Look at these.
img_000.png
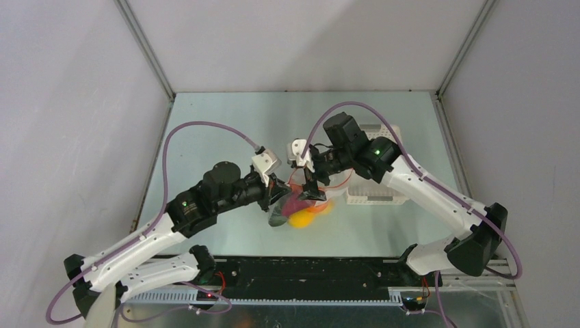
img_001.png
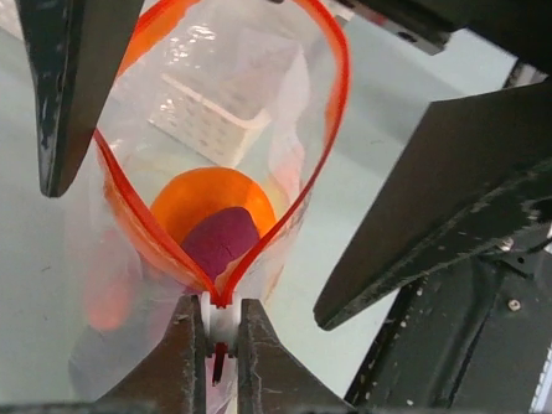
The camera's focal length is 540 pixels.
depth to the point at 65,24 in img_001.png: 4.3 inches
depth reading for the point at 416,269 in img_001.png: 5.3 inches
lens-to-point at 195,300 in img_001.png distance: 5.2 inches
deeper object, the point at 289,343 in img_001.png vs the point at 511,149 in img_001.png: the point at 289,343 in img_001.png
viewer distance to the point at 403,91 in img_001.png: 21.4 inches
